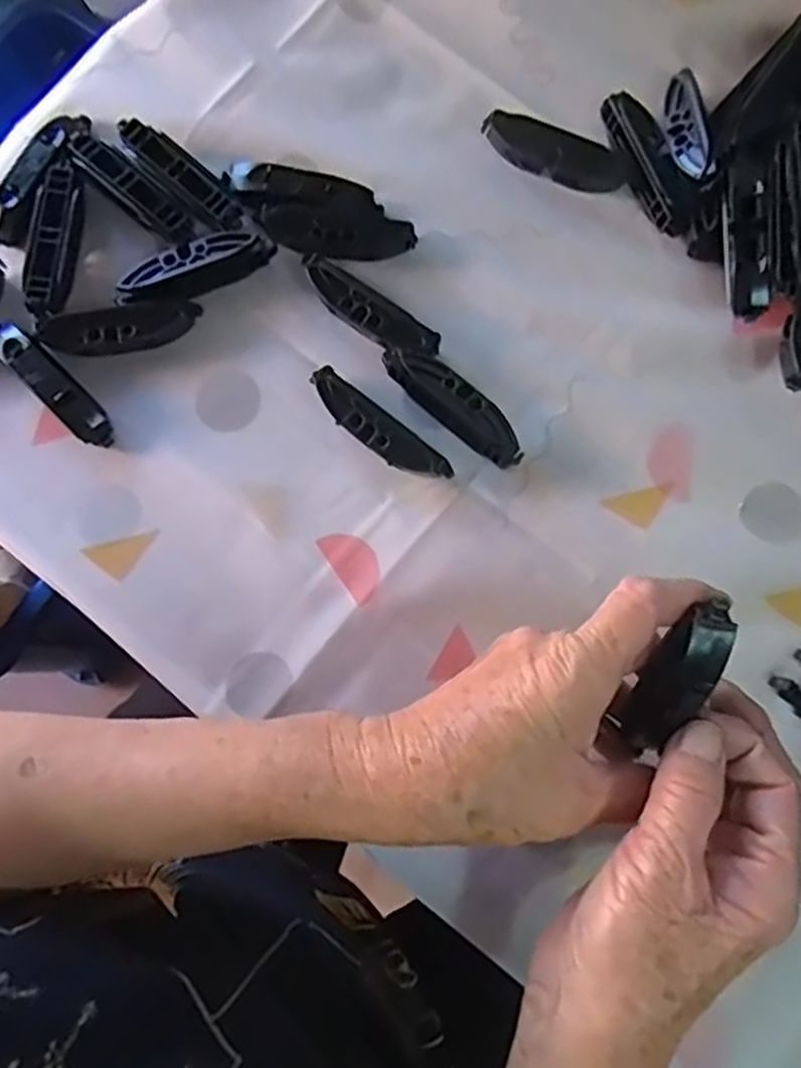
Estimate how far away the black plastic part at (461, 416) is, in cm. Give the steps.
Opposite edges: (386, 349), (520, 461)
Real span ≈ 8.5 cm
Span in the image = √((520 − 386)² + (461 − 349)²) = 175 px
Focal length ≈ 750 px
Depth = focal length × real span ÷ span in the image = 750 × 8.5 ÷ 175 = 36.4 cm
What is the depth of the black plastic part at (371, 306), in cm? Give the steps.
Opposite edges: (303, 261), (437, 354)
Real span ≈ 8.1 cm
Span in the image = √((437 − 303)² + (354 − 261)²) = 163 px
Depth = focal length × real span ÷ span in the image = 750 × 8.1 ÷ 163 = 37.3 cm
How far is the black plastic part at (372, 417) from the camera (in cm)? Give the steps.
Opposite edges: (315, 371), (450, 478)
Real span ≈ 8.3 cm
Span in the image = √((450 − 315)² + (478 − 371)²) = 172 px
Depth = focal length × real span ÷ span in the image = 750 × 8.3 ÷ 172 = 36.2 cm
